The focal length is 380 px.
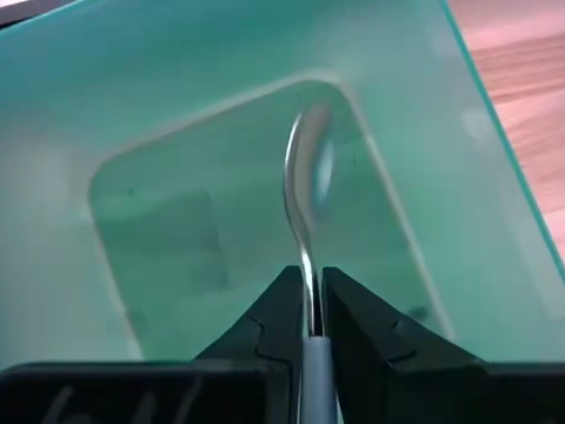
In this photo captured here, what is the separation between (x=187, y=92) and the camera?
14.8 cm

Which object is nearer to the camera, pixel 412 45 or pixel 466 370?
pixel 466 370

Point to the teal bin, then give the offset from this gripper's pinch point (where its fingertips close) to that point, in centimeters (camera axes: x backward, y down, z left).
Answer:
(5, 237), offset (-3.6, -1.0, 11.6)

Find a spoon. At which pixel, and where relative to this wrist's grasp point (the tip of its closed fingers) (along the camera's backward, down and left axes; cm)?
(310,177), offset (-3.5, -3.3, -0.2)

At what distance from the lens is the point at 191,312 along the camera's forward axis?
142 mm

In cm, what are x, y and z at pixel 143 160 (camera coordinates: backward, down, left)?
(-14.7, -2.0, 5.4)

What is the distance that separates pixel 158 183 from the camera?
0.146 meters

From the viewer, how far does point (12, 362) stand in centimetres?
14.1

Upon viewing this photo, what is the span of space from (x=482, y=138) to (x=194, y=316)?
12.7cm

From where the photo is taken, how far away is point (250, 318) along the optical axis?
0.072m

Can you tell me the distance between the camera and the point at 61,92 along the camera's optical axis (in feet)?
0.484

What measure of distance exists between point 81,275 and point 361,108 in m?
0.122

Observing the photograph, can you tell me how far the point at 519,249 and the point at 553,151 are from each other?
0.128 feet

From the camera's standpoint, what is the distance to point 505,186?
14.2 centimetres

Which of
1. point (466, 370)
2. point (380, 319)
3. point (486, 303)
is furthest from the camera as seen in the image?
point (486, 303)

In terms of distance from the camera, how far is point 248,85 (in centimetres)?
14.8

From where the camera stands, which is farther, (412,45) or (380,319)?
(412,45)

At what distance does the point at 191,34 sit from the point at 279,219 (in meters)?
0.080

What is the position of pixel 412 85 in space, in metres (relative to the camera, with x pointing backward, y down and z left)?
(-0.146, -0.048, -0.049)
